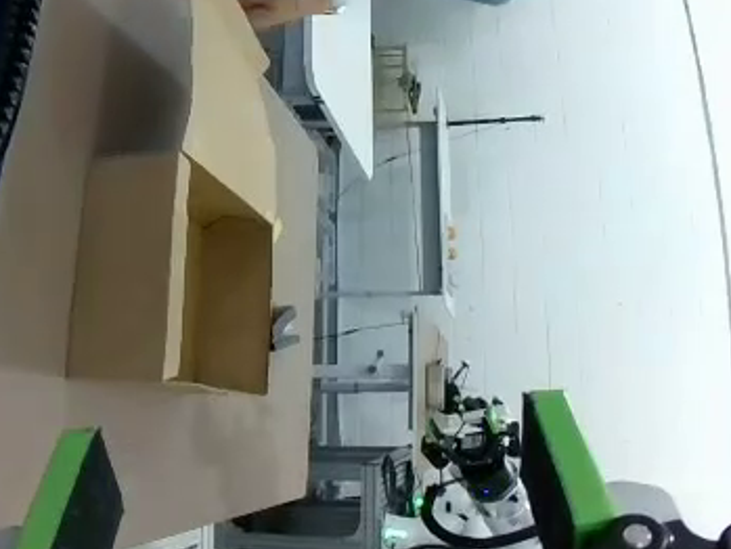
Pixel x=348, y=300 is farther from the camera than pixel x=288, y=344 by 3.3 m.
The vector from pixel x=352, y=233 to pixel x=283, y=262 has a length of 3.4 m.
The depth of pixel x=283, y=262 is 1.1 m.
The distance between the lens and pixel x=568, y=288 is 4.3 m.
Between pixel x=568, y=288 and pixel x=348, y=300, the distance is 1.3 m.
The estimated depth of pixel x=583, y=177 from the camera is 4.3 m.
The range from the camera to pixel x=543, y=84 is 4.5 m.
